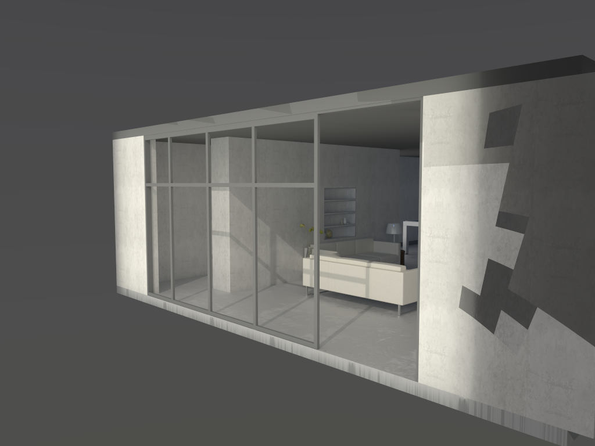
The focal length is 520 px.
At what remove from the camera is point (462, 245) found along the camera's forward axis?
165 inches

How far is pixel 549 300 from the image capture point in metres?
3.72

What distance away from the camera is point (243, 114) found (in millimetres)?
6151

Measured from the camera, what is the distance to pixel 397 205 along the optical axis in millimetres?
11412

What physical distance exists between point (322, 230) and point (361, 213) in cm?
170

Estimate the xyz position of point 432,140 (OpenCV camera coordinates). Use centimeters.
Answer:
(113, -69, 434)

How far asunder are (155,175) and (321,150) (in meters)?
3.14

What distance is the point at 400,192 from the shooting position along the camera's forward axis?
14.3 m

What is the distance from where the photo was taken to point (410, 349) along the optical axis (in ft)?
18.0

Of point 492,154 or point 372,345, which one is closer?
point 492,154

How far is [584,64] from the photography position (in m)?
3.51

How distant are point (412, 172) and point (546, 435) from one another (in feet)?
37.1

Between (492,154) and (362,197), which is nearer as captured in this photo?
(492,154)

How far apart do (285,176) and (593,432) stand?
6336 mm

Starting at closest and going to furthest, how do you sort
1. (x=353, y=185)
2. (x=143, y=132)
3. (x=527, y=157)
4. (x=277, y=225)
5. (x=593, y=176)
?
1. (x=593, y=176)
2. (x=527, y=157)
3. (x=143, y=132)
4. (x=277, y=225)
5. (x=353, y=185)

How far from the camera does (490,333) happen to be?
4.06 metres

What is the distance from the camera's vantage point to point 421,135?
4.42m

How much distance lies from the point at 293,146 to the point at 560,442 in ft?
21.2

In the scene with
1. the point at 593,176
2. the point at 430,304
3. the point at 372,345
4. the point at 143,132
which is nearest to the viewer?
the point at 593,176

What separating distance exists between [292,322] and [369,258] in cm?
339

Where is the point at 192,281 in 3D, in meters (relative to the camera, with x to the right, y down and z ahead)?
(-1.89, 1.05, 9.30)

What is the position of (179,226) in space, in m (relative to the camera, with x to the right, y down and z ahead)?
(-2.18, 0.07, 9.48)

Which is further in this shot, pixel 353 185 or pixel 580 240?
pixel 353 185
